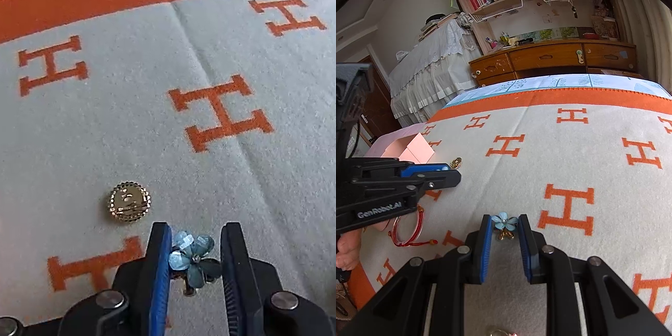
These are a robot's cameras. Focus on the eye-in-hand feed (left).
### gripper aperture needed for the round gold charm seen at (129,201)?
0.021 m.

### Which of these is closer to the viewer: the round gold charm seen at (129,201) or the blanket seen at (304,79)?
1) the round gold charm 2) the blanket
1) the round gold charm

